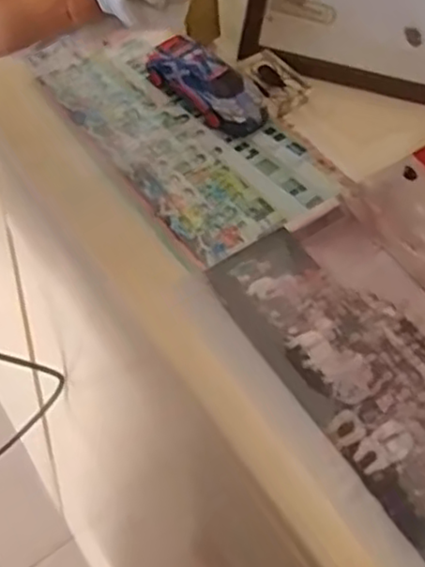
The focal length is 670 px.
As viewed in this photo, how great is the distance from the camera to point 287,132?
0.412 meters

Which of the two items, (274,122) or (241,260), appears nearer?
(241,260)

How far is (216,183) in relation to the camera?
1.259 feet

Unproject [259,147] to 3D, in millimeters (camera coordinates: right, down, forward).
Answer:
(29, -83, 403)

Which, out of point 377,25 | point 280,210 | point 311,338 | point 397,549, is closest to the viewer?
point 397,549

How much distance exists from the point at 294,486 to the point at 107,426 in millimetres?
496

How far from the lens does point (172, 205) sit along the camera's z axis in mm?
372

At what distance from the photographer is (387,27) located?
16.96 inches

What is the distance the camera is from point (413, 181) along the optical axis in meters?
0.404

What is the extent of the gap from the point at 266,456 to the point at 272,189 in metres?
0.146

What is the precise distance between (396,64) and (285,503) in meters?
0.295

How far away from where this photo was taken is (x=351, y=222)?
382mm

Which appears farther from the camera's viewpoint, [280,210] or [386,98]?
[386,98]

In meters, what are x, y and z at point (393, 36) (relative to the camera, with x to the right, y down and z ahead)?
(0.122, -0.166, 0.436)

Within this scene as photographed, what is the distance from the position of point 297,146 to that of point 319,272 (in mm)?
89

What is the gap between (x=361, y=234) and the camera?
1.244 feet

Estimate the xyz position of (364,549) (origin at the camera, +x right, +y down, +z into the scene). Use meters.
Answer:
(0.062, 0.107, 0.305)

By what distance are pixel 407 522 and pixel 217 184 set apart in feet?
0.622

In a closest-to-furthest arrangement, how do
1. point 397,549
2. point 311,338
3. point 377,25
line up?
point 397,549
point 311,338
point 377,25

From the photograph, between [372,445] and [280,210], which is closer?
[372,445]

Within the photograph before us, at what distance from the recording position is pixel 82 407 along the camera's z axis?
773 mm

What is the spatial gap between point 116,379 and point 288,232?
17.45 inches

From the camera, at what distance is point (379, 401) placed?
1.080ft
